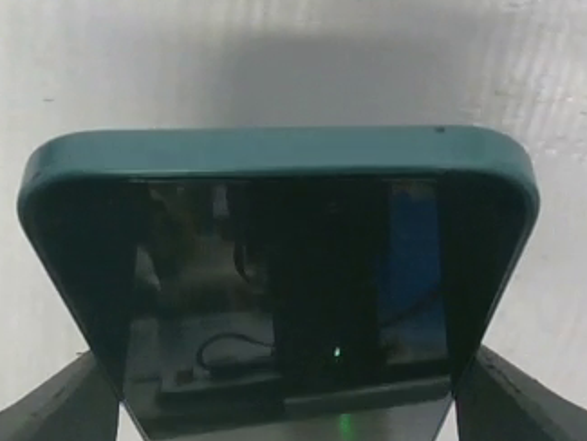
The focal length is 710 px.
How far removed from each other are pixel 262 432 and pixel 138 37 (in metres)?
0.098

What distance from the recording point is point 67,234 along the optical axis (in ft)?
0.317

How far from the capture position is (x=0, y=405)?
21.2cm

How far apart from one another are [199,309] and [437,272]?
3.8 cm

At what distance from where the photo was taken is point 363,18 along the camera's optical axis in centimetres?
16.7

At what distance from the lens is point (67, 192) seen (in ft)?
0.296

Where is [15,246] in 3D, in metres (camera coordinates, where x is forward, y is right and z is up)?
(0.194, -0.077, -0.007)

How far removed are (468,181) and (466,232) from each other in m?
0.010

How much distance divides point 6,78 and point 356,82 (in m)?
0.087

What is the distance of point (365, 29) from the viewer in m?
0.167

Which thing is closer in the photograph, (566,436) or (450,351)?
(566,436)

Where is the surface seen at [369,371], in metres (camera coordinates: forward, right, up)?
(0.130, 0.014, -0.028)

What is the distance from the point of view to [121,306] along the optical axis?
111 millimetres

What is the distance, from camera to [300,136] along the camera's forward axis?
0.302 feet

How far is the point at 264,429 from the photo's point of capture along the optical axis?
0.487 ft

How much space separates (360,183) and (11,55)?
0.121 metres

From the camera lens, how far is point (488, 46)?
0.544 feet

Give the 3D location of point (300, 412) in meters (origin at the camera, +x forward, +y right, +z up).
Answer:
(0.143, 0.001, -0.040)

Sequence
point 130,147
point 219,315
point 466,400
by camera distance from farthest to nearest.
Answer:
1. point 466,400
2. point 219,315
3. point 130,147

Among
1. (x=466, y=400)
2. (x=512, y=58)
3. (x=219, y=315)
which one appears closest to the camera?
(x=219, y=315)

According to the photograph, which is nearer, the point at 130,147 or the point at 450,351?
the point at 130,147

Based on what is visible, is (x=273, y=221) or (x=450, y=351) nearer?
(x=273, y=221)
